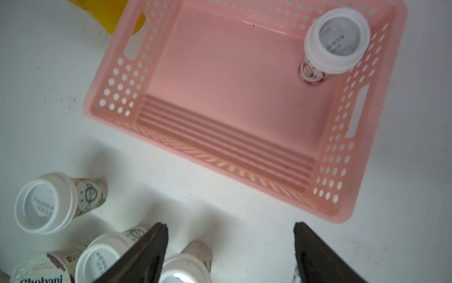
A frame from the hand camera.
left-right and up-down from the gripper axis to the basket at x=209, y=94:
Left by 3.1 centimetres, up by 3.1 centimetres.
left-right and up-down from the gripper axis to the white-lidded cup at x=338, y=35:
Right by 13.8 centimetres, up by 10.9 centimetres.
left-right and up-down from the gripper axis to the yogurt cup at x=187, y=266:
Left by 4.5 centimetres, down by 11.5 centimetres.
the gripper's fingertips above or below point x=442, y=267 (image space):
Above.
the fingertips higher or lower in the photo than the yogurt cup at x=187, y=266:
Higher.
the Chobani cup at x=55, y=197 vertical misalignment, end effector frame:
Down by 6.3 centimetres.
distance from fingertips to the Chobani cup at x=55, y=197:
24.3 centimetres.
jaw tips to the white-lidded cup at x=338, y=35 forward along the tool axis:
17.0 centimetres.
